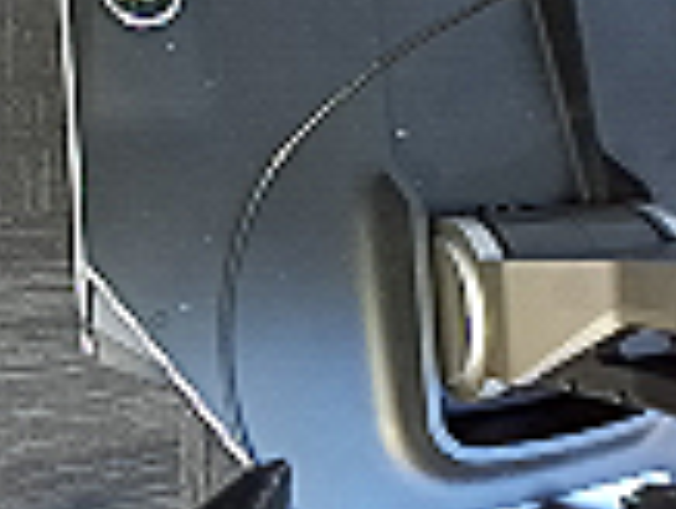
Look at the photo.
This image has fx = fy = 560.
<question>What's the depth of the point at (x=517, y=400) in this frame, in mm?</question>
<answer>Roughly 471 mm from the viewpoint.</answer>
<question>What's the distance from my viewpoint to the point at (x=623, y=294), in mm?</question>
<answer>The depth is 248 mm.</answer>
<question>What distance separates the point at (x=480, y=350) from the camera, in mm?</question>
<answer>Estimated at 341 mm.</answer>
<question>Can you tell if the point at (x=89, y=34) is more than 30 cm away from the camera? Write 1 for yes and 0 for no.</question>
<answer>1</answer>
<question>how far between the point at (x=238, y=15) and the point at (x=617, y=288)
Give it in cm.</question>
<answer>My estimate is 32.7 cm.</answer>
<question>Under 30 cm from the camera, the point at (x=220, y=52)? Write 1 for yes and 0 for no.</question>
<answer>0</answer>
